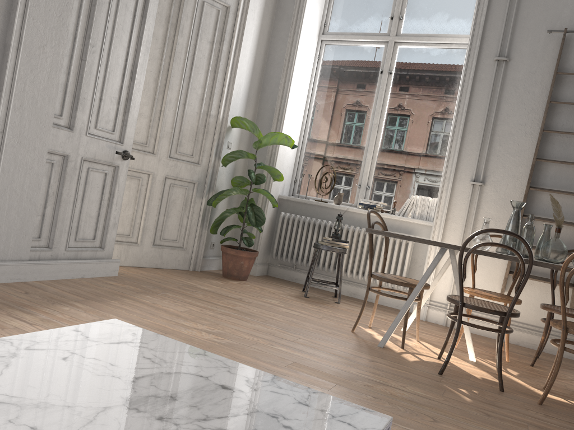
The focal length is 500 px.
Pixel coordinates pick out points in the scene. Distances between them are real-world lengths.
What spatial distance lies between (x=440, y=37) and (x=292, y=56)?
5.24 feet

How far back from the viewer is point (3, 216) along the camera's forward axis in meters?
3.14

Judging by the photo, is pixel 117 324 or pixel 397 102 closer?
pixel 117 324

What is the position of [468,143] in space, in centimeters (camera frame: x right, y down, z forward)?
(170, -71, 466)

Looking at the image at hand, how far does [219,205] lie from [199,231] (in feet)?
1.37

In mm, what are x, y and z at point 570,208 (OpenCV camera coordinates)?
(2441, -97, 4273)

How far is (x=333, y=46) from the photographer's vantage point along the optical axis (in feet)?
19.2

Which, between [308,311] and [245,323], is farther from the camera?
[308,311]

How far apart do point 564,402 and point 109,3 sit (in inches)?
156

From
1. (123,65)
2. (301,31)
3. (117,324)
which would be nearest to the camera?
(117,324)

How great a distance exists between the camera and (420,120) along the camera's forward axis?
17.6ft

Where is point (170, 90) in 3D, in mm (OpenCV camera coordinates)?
(-1085, -1204, 4639)

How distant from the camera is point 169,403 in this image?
973 millimetres

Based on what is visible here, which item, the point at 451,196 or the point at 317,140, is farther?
the point at 317,140

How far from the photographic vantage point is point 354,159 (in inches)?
223

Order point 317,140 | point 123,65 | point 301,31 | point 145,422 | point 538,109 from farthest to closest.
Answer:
point 317,140, point 301,31, point 538,109, point 123,65, point 145,422

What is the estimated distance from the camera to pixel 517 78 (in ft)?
14.8

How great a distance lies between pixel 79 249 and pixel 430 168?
354 centimetres

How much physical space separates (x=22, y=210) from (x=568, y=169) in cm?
431

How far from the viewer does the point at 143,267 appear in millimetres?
4696

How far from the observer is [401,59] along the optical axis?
5.49 m

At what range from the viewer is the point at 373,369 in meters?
2.82

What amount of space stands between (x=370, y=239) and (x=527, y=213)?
1720 mm
